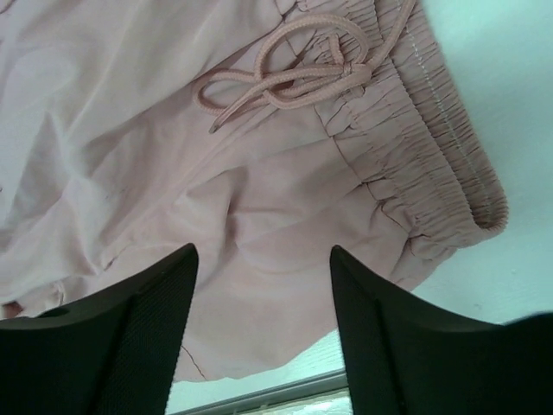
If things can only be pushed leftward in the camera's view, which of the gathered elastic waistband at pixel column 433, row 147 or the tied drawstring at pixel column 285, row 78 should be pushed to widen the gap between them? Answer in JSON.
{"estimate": "the tied drawstring"}
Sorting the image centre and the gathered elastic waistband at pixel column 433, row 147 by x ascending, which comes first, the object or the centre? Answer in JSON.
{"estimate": "the centre"}
